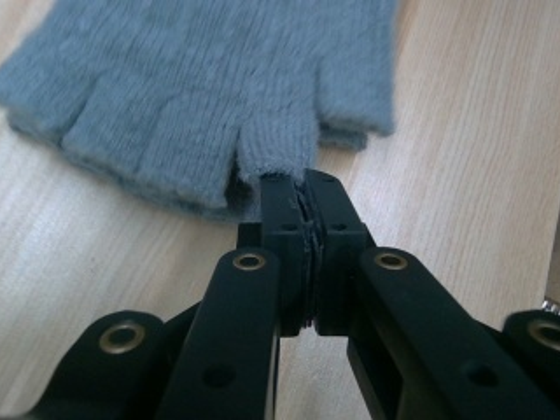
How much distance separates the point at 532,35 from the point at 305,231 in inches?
6.37

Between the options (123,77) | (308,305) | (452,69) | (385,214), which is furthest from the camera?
(452,69)

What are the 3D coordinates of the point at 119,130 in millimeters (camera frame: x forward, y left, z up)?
(105, 45, 22)

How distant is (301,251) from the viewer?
0.083 metres

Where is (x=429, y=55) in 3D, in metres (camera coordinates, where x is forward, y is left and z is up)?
(0.160, -0.063, 0.065)

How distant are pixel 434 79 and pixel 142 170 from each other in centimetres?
12.3

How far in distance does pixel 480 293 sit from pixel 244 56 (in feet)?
0.389

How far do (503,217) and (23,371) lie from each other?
0.172 m

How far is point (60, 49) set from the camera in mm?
119

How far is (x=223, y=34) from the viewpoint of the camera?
128 mm

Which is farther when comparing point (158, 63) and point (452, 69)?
point (452, 69)

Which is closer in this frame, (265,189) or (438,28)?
(265,189)

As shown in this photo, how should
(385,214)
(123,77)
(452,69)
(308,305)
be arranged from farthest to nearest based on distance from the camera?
(452,69)
(385,214)
(123,77)
(308,305)

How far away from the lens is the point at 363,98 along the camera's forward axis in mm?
125

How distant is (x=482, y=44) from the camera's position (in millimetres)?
167

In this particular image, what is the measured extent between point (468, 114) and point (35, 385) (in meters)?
0.181

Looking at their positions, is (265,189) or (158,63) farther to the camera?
(158,63)

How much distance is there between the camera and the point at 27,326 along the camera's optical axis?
112 millimetres

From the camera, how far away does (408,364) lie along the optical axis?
5.7 centimetres

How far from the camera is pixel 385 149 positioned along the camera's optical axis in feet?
0.480

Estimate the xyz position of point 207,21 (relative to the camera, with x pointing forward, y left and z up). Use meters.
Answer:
(0.128, 0.025, 0.064)

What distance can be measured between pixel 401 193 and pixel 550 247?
0.208 feet

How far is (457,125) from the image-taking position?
15.5 cm
